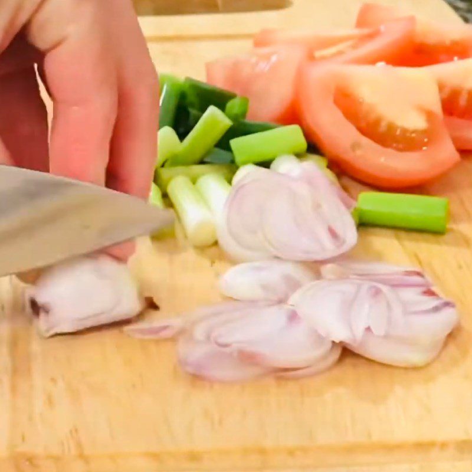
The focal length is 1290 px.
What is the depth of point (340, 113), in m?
0.430
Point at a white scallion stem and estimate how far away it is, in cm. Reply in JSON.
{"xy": [192, 212], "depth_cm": 39.5}
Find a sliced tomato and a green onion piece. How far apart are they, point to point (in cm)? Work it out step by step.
Sliced tomato: pixel (376, 123), depth ≈ 42.7 cm
Green onion piece: pixel (403, 210), depth ≈ 39.8 cm
Difference in the image plane ≈ 3.0 cm
Depth difference = 42.7 − 39.8 = 2.9 cm
Distance = √(difference in the image plane² + depth difference²) = √(3.0² + 2.9²) = 4.2 cm
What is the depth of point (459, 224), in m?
0.404
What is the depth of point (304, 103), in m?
0.434
